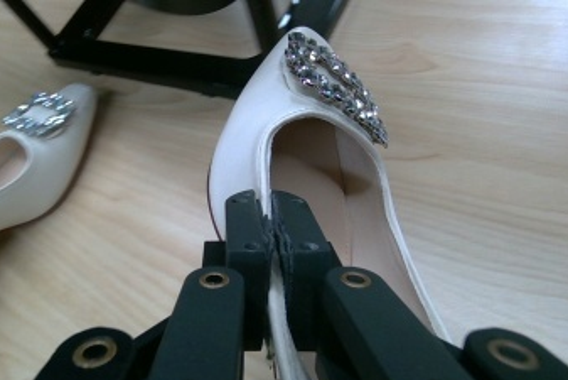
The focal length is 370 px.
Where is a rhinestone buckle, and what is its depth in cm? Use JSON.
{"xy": [322, 71], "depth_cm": 15.6}
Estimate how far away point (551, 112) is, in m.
0.194
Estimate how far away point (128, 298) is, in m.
0.230
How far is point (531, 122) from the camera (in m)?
0.195
